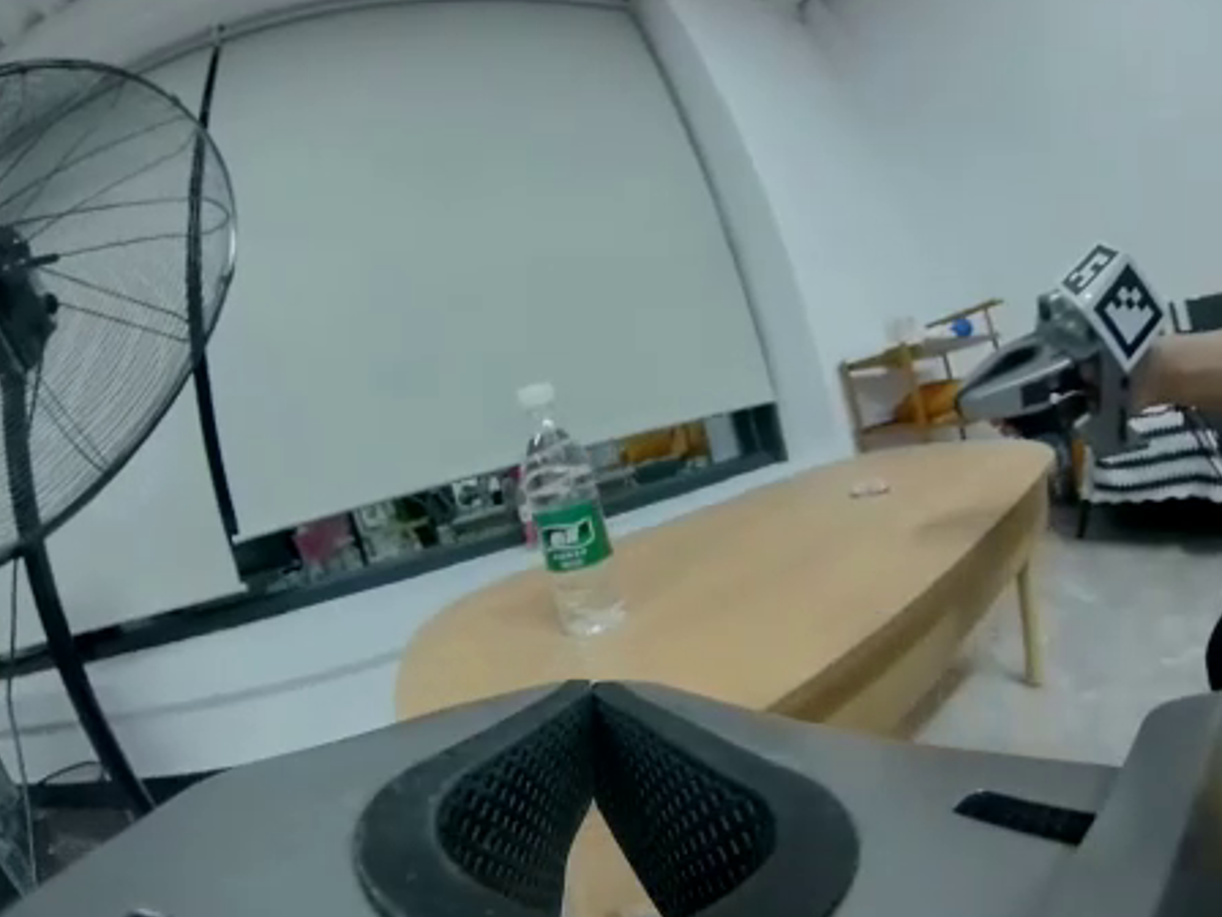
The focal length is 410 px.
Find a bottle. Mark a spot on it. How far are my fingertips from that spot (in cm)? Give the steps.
Where the fingertips would meet: pixel (606, 669), depth ~ 11.0 cm
Bottle: pixel (560, 495), depth ~ 34.5 cm
Forward = object depth - fingertip depth = 34.5 - 11.0 = 23.5 cm
Right of the fingertips ~ -2.3 cm
Down from the fingertips ~ -4.0 cm
Straight-line distance = sqrt(forward**2 + right**2 + down**2) = sqrt(23.5**2 + (-2.3)**2 + (-4.0)**2) = 23.9 cm
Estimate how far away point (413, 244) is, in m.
1.043
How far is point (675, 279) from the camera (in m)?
1.280
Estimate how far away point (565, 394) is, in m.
1.167
